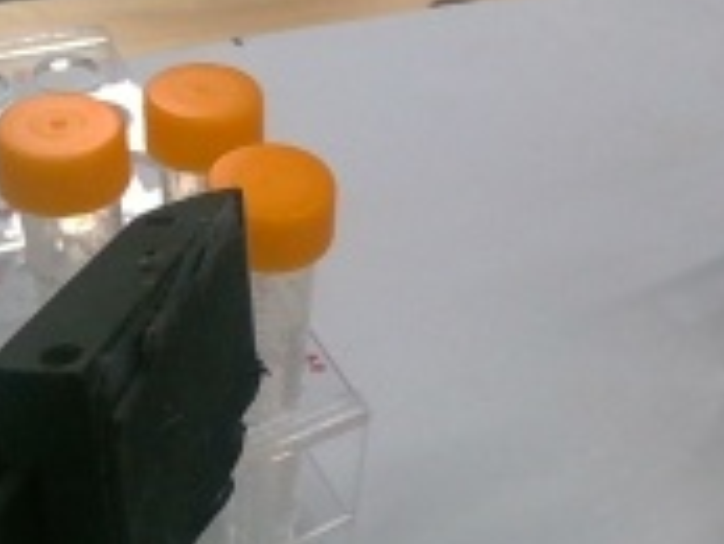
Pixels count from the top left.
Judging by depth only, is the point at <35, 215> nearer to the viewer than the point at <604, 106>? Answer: yes
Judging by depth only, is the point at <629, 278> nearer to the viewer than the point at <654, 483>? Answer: no
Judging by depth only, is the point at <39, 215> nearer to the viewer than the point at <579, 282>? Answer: yes
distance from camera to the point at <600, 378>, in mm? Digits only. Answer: 284
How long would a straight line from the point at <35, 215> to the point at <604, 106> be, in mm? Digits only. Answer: 311
